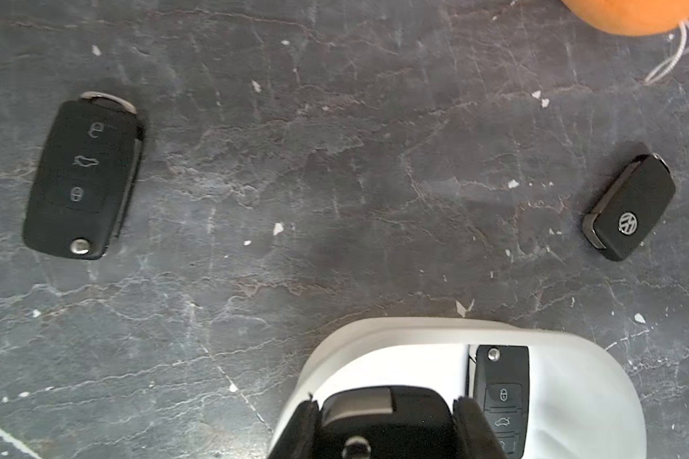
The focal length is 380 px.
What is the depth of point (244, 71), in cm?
19.1
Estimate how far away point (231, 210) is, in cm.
19.0
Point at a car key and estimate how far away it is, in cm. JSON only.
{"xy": [89, 158], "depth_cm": 16.3}
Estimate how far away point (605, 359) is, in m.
0.17
